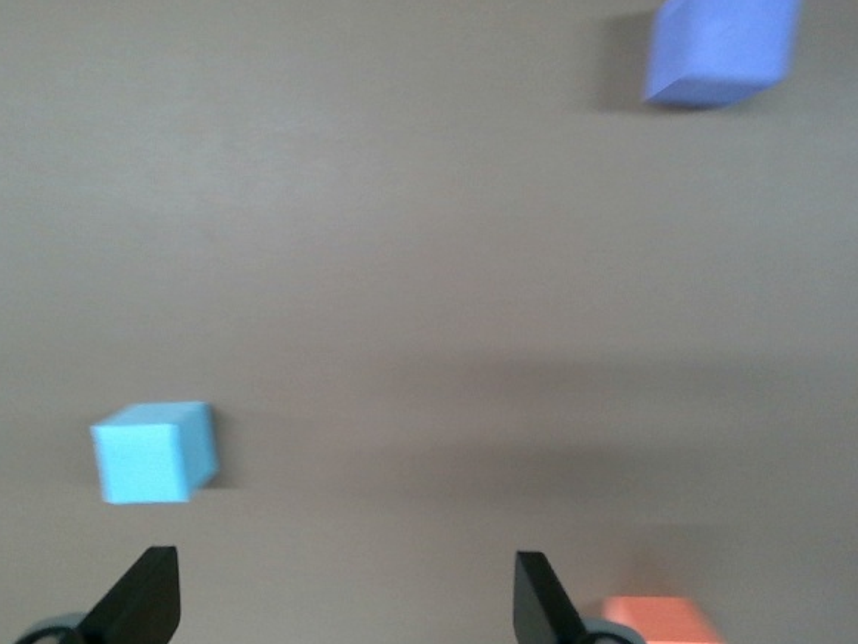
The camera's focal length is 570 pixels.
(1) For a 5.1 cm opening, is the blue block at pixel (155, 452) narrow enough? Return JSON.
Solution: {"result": false}
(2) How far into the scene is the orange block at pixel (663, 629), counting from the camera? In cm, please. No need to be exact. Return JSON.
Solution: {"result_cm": 43}
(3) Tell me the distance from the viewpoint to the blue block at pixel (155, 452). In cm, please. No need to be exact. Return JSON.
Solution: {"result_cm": 40}
